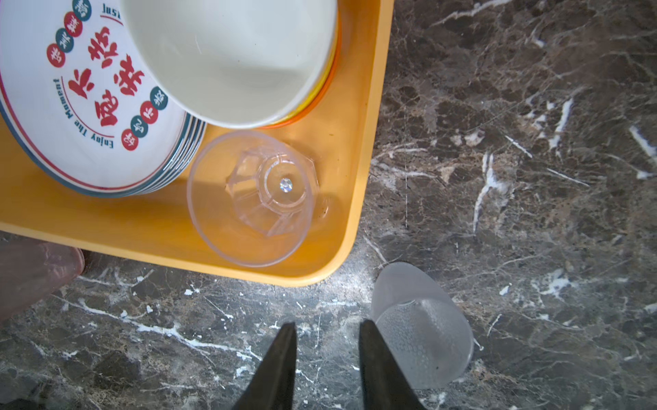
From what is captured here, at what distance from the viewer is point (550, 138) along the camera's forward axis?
203 mm

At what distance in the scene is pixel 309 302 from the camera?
26.2 cm

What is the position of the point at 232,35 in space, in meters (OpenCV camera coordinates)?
(-0.067, -0.110, 0.161)

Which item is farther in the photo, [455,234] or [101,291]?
[101,291]

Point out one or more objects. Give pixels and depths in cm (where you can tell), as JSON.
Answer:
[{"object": "clear cup", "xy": [249, 198]}, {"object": "frosted cup", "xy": [426, 337], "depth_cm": 17.0}]

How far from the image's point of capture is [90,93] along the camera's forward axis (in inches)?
8.33

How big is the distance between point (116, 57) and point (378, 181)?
0.258 meters

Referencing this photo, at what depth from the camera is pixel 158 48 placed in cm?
13.0

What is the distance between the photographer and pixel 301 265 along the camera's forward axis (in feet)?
0.614

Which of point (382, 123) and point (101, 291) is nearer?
point (382, 123)

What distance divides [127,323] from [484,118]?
18.39 inches

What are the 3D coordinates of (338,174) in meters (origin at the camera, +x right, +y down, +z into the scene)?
(0.010, -0.026, 0.225)

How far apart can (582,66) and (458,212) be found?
0.146 m

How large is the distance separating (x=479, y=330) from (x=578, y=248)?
0.392 ft

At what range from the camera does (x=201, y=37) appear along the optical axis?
0.149 meters

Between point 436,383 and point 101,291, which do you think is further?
point 101,291

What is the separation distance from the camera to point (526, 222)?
21.9 centimetres

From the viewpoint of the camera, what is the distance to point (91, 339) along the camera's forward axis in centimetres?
31.2
